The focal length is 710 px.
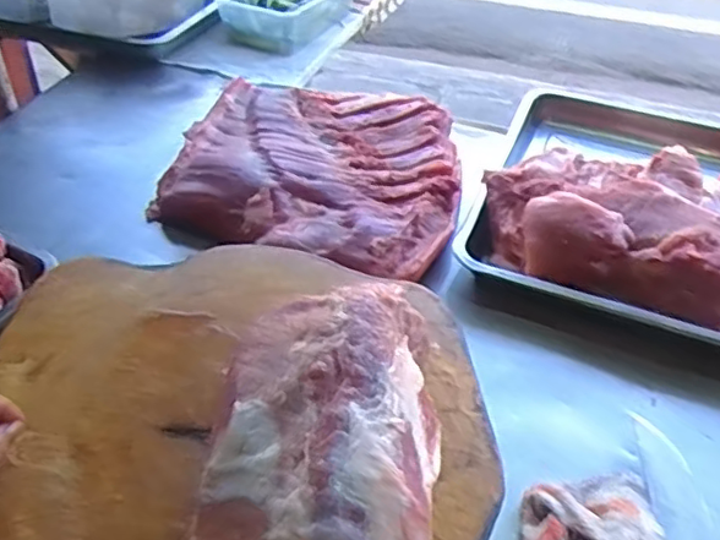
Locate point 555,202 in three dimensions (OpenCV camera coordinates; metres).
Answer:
(0.200, -0.069, 0.723)

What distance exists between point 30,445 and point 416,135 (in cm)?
54.9

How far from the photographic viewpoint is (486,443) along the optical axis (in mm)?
511

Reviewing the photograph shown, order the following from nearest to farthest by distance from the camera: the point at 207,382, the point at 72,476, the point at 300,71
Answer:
the point at 72,476 → the point at 207,382 → the point at 300,71

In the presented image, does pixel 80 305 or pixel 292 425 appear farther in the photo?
pixel 80 305

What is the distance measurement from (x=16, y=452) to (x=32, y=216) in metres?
0.370

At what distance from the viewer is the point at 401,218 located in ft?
2.528

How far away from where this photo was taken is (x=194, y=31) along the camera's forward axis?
1.125 meters

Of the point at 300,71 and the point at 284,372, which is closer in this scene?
the point at 284,372

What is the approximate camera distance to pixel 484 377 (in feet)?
2.136

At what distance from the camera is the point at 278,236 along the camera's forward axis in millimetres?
759

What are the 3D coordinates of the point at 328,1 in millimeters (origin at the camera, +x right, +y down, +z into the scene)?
(-52, -444, 1159)

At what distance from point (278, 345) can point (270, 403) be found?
1.96 inches

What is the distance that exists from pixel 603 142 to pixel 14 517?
32.58 inches

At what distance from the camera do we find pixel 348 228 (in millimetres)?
760

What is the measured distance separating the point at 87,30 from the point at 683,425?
0.907m

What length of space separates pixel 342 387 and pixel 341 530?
0.087 metres

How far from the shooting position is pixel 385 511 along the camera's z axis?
1.293 feet

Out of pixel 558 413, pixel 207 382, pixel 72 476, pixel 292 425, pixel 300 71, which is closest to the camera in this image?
pixel 292 425

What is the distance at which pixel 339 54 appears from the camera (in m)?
2.596

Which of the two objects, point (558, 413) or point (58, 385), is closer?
point (58, 385)

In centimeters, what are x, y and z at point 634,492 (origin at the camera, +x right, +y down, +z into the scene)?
(21.6, 17.4, 56.7)

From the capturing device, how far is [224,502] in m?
0.422
